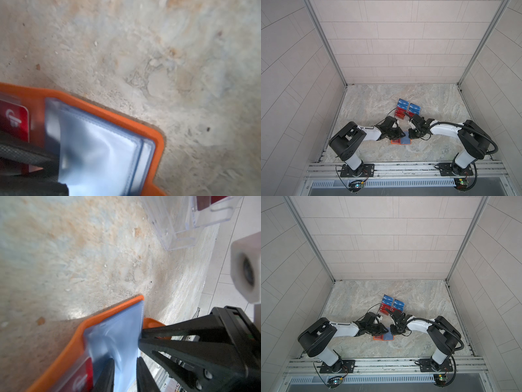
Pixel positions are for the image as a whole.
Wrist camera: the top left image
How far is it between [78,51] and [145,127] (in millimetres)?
54

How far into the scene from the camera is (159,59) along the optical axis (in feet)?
0.242

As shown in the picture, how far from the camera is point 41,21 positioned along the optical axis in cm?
9.6

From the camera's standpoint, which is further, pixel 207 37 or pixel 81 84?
pixel 81 84

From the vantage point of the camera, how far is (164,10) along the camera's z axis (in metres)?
0.071

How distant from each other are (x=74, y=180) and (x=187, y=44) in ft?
0.324

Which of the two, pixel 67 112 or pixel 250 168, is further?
pixel 67 112

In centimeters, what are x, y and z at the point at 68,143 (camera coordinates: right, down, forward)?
(-3.9, 2.7, 9.3)

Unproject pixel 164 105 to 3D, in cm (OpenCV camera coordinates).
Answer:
(1.7, 0.4, 7.5)

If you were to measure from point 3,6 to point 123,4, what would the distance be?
0.085 m

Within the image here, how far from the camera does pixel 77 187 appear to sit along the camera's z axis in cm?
9.6

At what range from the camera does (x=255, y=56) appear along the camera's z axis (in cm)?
6.1

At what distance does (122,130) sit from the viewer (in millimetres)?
81

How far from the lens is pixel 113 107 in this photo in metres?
0.086

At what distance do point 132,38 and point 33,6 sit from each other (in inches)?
2.57

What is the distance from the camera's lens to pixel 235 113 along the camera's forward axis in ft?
0.213

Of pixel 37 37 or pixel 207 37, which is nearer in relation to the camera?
pixel 207 37

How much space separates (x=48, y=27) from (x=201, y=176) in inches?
4.50

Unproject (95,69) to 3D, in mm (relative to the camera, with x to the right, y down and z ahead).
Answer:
(-20, -14, 87)

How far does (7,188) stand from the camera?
2.35 inches

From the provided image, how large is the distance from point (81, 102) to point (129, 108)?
3.0 centimetres
